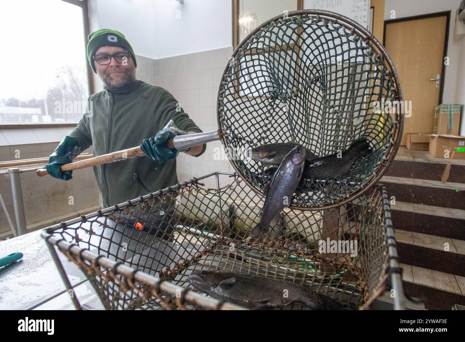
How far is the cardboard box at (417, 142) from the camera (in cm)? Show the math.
Edges: (405, 142), (429, 142)
Physical size ≈ 28.1 cm
Size in the image = 429 − 405 = 24 px
Focal length ≈ 260 px
Distance = focal length × physical size / size in the image = 260 × 28.1 / 24 = 304.4 cm
